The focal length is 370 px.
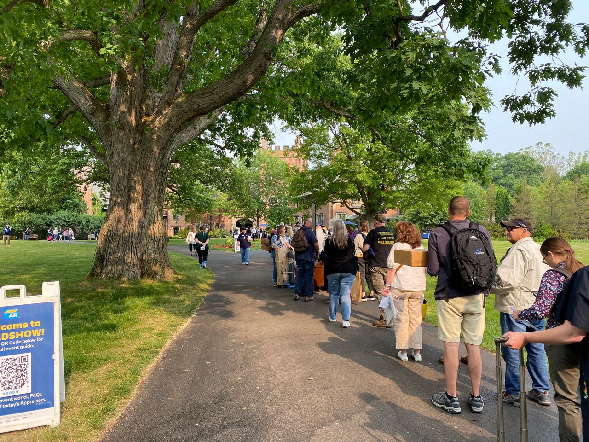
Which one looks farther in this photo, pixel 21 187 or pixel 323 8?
pixel 21 187

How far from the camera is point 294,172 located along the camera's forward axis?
91.5 feet

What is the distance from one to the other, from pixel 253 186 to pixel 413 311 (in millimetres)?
57063

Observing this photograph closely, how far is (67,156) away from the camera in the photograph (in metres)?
21.1

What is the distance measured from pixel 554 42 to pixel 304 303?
7.07m

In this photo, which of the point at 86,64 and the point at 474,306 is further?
the point at 86,64

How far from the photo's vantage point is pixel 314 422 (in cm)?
337

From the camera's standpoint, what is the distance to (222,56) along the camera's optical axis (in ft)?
39.0

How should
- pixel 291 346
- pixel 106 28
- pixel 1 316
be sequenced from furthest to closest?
pixel 106 28
pixel 291 346
pixel 1 316

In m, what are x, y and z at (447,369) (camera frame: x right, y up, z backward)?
(1.52, -1.48, -3.69)

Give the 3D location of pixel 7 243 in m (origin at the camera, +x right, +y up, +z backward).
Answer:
(-25.14, -2.00, -32.50)

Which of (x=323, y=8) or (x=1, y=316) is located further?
(x=323, y=8)

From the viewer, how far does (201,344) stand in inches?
228

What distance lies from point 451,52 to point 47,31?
262 inches

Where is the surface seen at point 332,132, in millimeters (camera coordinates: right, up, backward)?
(2586, 6034, -25266)

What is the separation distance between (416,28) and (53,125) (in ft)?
33.6

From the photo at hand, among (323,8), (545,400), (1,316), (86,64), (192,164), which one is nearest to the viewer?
(1,316)

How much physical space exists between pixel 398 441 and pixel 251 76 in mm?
6646

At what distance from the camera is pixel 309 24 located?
11.5 metres

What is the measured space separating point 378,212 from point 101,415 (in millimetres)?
5937

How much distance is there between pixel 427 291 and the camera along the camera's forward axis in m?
10.9

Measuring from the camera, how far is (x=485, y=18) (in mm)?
5180

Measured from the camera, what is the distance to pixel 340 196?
26.6m
